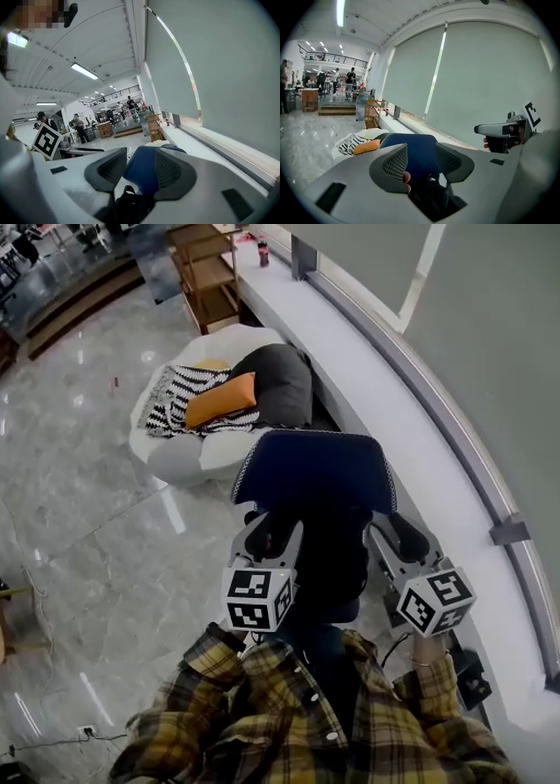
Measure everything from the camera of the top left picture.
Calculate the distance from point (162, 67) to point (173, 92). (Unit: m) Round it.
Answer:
0.52 metres
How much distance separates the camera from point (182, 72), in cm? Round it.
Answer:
65 centimetres
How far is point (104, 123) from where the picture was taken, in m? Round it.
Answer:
3.29 metres
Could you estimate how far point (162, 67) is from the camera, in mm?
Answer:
1092 millimetres
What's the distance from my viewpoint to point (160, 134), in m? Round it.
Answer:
1.97 metres
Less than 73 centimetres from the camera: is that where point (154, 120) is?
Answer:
no
